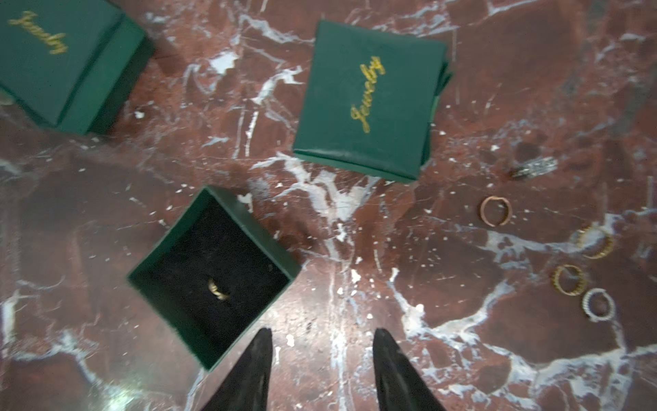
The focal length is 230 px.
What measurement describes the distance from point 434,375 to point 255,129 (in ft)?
0.709

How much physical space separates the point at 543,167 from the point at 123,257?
1.008 ft

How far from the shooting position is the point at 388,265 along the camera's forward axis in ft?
0.561

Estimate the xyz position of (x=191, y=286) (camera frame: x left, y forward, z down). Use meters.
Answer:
(0.093, 0.168, 0.055)

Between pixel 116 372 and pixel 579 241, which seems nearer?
pixel 579 241

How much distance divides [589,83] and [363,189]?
169 millimetres

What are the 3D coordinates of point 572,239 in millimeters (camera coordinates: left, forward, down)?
(-176, 161, 22)

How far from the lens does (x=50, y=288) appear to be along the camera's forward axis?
0.633 feet

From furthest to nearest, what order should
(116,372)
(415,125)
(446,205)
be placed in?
(116,372) → (446,205) → (415,125)

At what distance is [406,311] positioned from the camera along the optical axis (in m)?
0.170

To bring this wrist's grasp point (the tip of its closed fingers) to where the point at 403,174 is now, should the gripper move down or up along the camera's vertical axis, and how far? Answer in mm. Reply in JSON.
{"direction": "up", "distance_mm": 70}

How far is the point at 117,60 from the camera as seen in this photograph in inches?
6.36

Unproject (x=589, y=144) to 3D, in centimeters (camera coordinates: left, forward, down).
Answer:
(-18.7, 16.0, -4.0)

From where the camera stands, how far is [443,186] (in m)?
0.168

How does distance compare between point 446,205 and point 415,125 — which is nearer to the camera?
point 415,125

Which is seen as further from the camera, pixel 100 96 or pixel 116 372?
pixel 116 372

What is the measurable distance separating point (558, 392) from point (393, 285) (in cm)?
13.2

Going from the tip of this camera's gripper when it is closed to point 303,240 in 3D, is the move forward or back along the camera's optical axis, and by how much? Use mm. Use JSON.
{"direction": "forward", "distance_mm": 81}

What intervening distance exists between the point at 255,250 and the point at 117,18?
0.544 ft

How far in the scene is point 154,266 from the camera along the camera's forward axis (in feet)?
0.546

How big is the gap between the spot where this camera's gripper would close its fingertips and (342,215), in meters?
0.091

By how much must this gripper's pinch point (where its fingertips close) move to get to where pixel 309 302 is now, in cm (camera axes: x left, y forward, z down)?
(0.8, 8.1, 1.7)

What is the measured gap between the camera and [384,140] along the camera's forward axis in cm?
14.9

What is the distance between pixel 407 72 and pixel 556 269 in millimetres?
164

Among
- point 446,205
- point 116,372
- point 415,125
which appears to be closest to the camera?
point 415,125

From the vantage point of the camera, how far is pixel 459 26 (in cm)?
16.6

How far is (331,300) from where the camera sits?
175 millimetres
